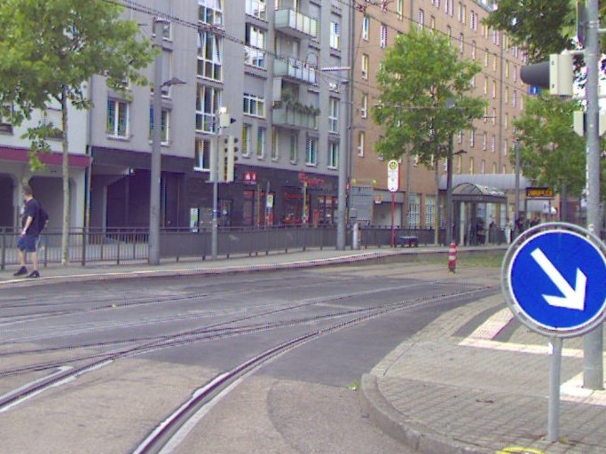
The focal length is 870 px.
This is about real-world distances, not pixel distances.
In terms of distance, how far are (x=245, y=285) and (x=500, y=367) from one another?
919 cm

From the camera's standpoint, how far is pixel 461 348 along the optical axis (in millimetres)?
10436

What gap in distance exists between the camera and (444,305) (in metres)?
14.4

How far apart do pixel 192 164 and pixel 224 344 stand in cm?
3687

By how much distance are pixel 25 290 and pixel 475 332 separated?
7.73 meters

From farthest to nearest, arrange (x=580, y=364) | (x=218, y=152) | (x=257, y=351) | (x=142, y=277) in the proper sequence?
(x=218, y=152), (x=142, y=277), (x=257, y=351), (x=580, y=364)

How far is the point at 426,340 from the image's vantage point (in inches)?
433

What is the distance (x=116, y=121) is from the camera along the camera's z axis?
4084 centimetres

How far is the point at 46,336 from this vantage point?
387 inches

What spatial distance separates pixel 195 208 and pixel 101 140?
859cm

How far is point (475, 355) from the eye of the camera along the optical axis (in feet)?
33.3

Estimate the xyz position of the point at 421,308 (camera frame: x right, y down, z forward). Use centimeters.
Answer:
(188, 127, 1500)

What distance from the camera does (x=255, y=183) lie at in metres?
47.3

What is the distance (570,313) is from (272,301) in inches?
375

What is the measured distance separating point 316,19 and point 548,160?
18.1m

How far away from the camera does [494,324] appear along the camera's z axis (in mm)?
12580

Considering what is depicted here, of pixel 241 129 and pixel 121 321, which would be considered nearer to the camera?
pixel 121 321

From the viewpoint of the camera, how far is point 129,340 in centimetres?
977

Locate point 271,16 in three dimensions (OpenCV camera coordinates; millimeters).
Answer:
(-1957, -12288, 53053)

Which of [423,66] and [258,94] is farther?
[258,94]

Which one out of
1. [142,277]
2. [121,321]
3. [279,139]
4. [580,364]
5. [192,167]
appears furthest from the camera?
[279,139]

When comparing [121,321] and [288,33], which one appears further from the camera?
[288,33]

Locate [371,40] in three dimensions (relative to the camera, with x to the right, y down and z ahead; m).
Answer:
(4.97, -13.59, 67.36)
